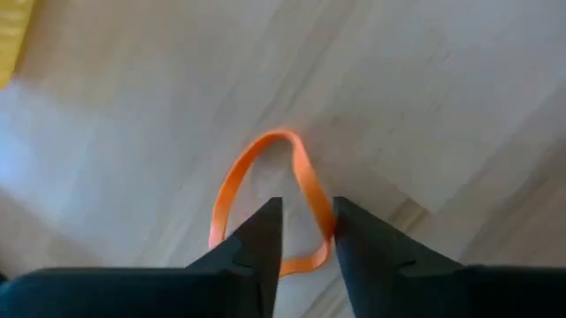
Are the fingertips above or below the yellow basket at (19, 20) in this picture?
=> below
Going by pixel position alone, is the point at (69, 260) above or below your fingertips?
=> below
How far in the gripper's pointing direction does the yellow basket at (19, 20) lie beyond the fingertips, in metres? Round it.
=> 0.03 metres
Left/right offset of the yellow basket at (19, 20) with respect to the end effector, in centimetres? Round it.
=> 12 centimetres left
